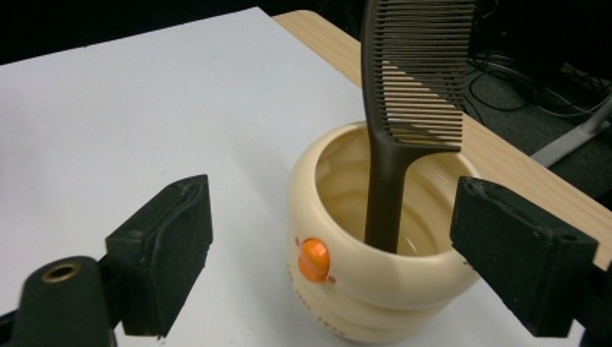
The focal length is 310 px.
depth to the cream ribbed cup seen at [378, 279]	124 mm
the dark brown comb seen at [410, 94] camera distance	156 mm
point [228, 153] distance from viewpoint	288 mm
Euclidean the dark brown comb seen at [410, 94]–the cream ribbed cup seen at [378, 279]	90 mm
real distance point [228, 153] to point [560, 292]	259 mm
line length point [41, 239] to point [133, 268]	232 mm
range point [569, 153] to point [580, 94]	456 mm
